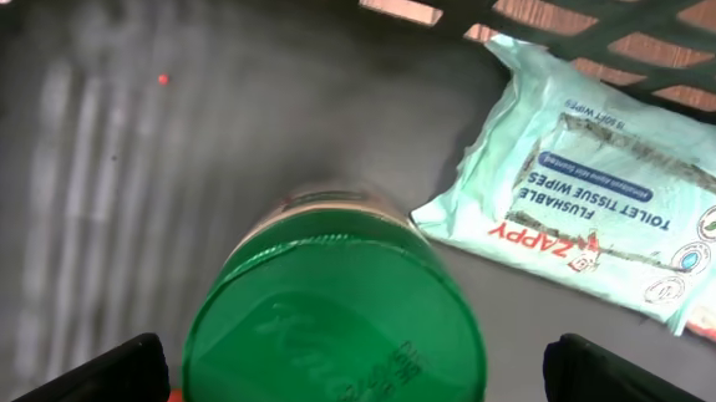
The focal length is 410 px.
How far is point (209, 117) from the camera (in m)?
0.152
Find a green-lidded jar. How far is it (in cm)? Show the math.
Position in the image: (334, 321)
Endpoints: (199, 309), (468, 309)
Apparent size = 468 - 199 = 269 px
Actual size ~ 4.8 cm
Distance = focal length * actual size / apparent size = 410 * 4.8 / 269 = 7.3 cm
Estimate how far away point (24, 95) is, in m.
0.143
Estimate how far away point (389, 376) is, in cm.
7.3
